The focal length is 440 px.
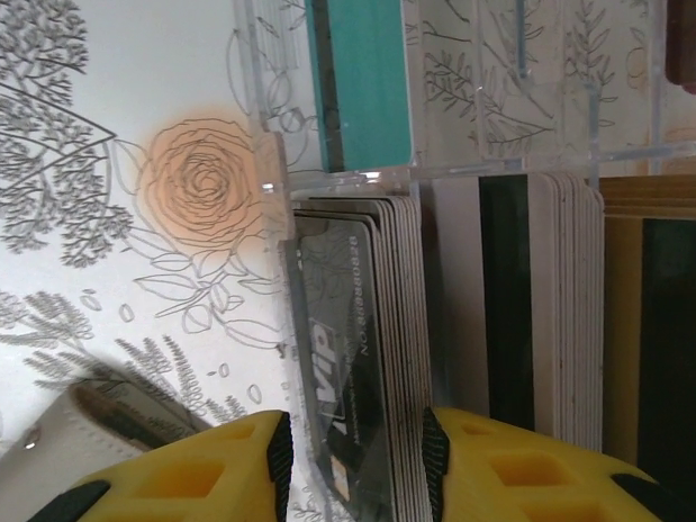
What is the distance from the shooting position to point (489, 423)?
0.08 metres

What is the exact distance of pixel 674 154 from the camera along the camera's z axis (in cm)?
16.5

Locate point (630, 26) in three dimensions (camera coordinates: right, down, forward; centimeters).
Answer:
(10.0, -8.3, 15.2)

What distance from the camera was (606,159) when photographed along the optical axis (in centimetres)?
15.9

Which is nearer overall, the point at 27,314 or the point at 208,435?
the point at 208,435

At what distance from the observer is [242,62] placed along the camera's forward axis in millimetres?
128

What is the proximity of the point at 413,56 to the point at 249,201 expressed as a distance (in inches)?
2.72

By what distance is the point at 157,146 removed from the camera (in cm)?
12.8

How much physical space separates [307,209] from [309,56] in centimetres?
5.2

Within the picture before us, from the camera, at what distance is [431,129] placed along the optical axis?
143 millimetres

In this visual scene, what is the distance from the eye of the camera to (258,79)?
130 mm

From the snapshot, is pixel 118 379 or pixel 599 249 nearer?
pixel 599 249

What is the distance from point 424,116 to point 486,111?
0.02 m

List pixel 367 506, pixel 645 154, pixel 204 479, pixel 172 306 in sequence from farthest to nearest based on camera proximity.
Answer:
1. pixel 645 154
2. pixel 172 306
3. pixel 367 506
4. pixel 204 479

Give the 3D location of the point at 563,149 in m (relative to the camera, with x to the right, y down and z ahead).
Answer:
(0.077, -0.040, 0.154)

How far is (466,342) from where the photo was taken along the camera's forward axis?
93mm

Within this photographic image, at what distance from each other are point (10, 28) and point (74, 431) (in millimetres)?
109

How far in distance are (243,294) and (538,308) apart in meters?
0.09

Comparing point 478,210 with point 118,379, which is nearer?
point 478,210

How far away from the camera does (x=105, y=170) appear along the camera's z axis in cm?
12.6

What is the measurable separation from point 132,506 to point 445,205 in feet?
0.24

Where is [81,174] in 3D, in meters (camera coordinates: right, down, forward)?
(-0.076, -0.025, 0.125)

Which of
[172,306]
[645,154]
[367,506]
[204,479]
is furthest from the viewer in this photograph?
[645,154]
